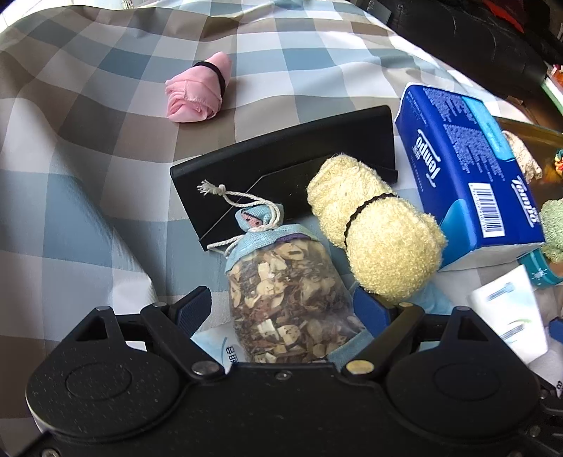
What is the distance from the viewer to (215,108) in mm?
228

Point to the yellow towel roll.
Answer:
(380, 231)

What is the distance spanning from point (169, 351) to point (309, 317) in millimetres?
69

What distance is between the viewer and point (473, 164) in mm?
146

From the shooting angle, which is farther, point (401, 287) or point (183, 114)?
point (183, 114)

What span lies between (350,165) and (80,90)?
27.4cm

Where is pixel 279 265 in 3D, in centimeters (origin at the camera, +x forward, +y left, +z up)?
(12.8, 0.2, -1.7)

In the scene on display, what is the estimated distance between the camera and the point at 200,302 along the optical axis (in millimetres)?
121

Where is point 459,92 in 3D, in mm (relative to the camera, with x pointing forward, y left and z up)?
(280, -255, 199)

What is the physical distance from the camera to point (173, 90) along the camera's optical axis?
0.21m

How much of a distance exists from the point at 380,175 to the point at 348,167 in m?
0.06

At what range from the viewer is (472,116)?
168 mm

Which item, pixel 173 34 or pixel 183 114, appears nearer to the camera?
pixel 183 114

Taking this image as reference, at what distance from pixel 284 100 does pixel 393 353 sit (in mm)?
248

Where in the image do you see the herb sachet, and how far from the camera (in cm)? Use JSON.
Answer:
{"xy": [289, 302], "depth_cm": 11.9}

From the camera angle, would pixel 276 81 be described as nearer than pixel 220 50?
Yes

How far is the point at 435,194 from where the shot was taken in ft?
0.57

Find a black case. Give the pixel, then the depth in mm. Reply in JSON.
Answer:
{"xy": [281, 154], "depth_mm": 166}

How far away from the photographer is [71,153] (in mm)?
158

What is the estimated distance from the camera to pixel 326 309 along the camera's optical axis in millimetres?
120
